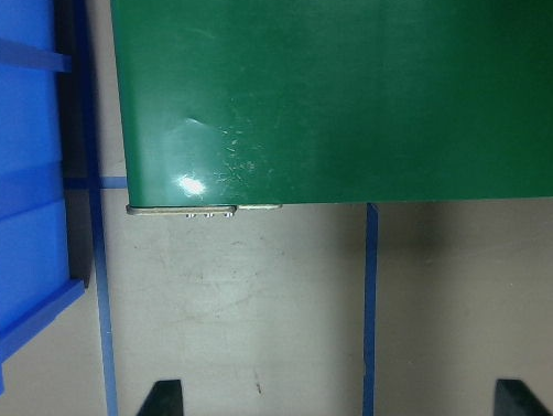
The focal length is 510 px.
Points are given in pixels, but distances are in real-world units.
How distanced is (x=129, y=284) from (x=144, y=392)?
0.349ft

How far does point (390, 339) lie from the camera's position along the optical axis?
0.463 m

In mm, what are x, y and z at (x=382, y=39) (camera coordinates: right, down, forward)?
(73, -116, 346)

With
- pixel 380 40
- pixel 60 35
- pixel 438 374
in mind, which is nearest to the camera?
pixel 380 40

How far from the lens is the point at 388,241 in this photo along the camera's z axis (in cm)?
44.5

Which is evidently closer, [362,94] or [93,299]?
[362,94]

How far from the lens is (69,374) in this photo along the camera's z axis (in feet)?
1.599

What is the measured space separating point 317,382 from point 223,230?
0.551 ft

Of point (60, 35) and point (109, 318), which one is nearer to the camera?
point (60, 35)

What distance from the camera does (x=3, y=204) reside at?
0.355m

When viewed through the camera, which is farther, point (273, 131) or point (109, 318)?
point (109, 318)

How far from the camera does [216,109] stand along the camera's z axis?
14.27 inches

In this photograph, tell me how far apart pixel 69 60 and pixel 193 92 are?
13.2 centimetres

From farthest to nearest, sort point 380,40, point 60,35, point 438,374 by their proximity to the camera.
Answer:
point 438,374 → point 60,35 → point 380,40

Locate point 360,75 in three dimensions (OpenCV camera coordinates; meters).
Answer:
(0.059, -0.092, 0.352)

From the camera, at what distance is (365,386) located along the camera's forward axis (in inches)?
18.62

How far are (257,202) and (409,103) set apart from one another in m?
0.129

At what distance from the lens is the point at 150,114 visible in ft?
1.199

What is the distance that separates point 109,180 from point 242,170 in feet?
0.472

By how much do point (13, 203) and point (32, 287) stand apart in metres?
0.070

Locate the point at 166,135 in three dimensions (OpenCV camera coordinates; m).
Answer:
(-0.078, -0.052, 0.368)

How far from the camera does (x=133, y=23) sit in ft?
1.161

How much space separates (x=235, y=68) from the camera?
0.356m
